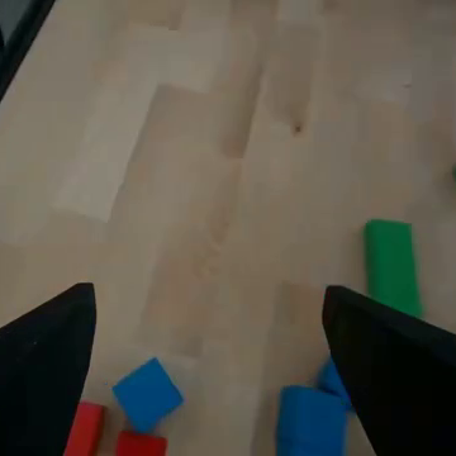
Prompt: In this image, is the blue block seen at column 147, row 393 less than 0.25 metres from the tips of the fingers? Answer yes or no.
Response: Yes

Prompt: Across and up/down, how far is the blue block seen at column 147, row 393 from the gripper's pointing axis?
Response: 0.024 metres left, 0.112 metres down

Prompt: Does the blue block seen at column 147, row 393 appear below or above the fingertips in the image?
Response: Below

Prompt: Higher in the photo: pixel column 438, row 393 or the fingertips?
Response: The fingertips

